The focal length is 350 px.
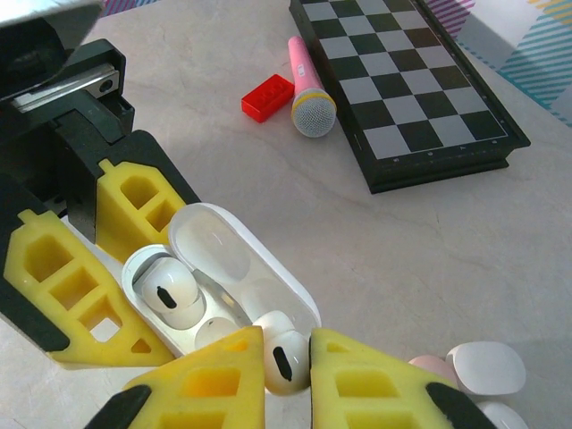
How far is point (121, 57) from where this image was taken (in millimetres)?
131

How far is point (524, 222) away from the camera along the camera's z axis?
383 mm

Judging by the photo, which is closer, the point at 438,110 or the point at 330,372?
the point at 330,372

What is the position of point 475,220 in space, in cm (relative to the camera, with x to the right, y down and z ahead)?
(21.2, 0.5, 38.1)

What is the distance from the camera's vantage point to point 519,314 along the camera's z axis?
0.333m

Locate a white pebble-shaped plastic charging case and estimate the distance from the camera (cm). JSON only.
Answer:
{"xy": [228, 256], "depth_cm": 11.2}

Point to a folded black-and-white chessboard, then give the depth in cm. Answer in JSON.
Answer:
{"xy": [412, 79], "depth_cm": 42.4}

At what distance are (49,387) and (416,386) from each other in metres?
0.325

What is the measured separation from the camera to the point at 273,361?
85 millimetres

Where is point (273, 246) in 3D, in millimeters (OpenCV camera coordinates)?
(-8, 31, 353)

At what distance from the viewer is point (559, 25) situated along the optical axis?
44.1cm

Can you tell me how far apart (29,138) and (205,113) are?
34.6 cm

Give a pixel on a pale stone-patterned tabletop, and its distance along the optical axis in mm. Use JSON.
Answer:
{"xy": [429, 241], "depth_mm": 366}

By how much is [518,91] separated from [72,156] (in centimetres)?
57.3

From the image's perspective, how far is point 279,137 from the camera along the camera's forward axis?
422 mm

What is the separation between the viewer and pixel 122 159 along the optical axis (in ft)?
0.376

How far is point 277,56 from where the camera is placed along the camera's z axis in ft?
1.618

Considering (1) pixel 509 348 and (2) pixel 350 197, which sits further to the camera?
(2) pixel 350 197

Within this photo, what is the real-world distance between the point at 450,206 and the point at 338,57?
225mm

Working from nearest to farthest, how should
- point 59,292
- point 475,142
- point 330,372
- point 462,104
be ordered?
1. point 330,372
2. point 59,292
3. point 475,142
4. point 462,104
